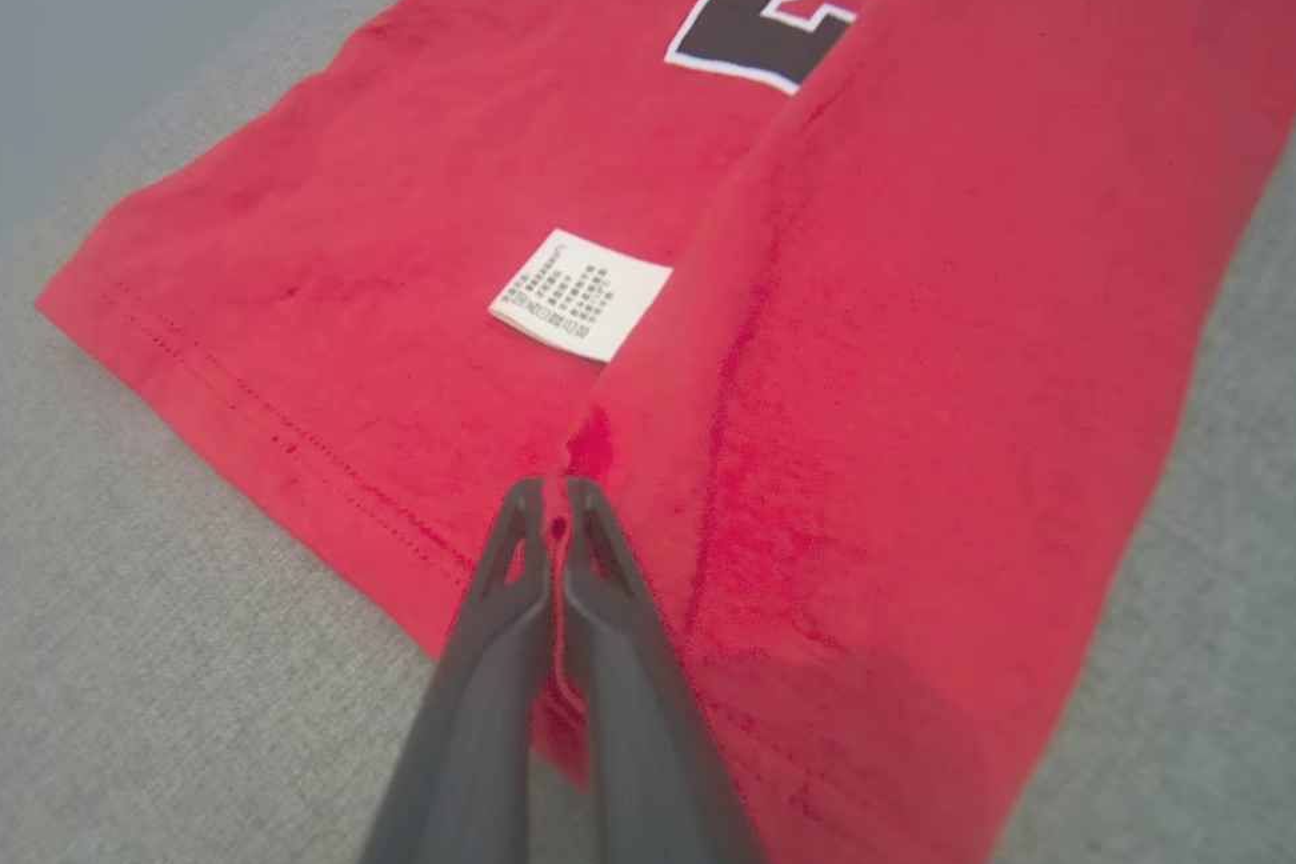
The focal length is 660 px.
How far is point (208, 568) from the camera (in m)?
0.129
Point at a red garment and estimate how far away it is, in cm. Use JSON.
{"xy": [867, 430], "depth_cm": 11.1}
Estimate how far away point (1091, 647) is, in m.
0.097
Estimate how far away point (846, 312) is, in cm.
12.0
